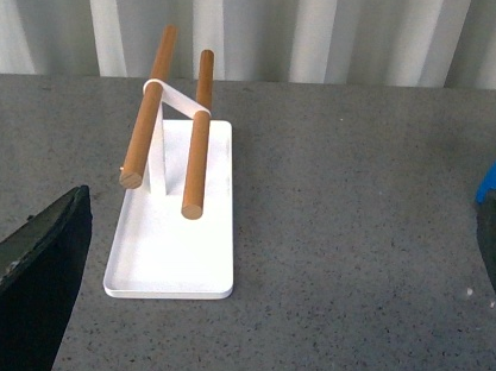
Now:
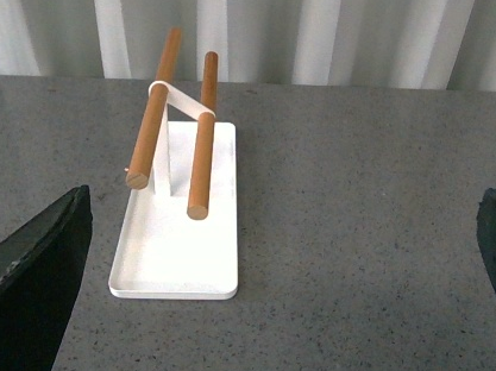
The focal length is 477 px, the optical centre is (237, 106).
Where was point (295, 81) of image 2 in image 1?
[292, 79]
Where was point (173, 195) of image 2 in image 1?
[168, 194]
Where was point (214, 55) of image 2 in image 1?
[210, 53]
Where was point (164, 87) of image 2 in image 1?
[159, 85]
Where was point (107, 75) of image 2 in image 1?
[103, 73]
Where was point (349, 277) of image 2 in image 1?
[345, 276]
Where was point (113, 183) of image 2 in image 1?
[108, 182]
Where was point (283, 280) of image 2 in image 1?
[279, 279]
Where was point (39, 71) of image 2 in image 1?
[35, 70]
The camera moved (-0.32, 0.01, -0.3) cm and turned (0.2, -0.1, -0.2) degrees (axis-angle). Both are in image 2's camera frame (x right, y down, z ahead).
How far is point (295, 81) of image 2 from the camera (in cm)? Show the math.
Same point in image 1: (292, 79)
Lens distortion: small
Corrected for the turn = (292, 79) rotated by (-0.2, 0.1, 0.2) degrees = (293, 81)
Disparity in x = 293 − 295 = -2 px, too small to triangulate
Depth ≈ 72.1 cm
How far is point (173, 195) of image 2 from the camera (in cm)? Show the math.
Same point in image 1: (168, 194)
Lens distortion: small
Corrected for the turn = (168, 194) rotated by (-0.2, 0.1, 0.2) degrees = (168, 195)
Disparity in x = 168 − 173 = -5 px, too small to triangulate
Depth ≈ 49.5 cm
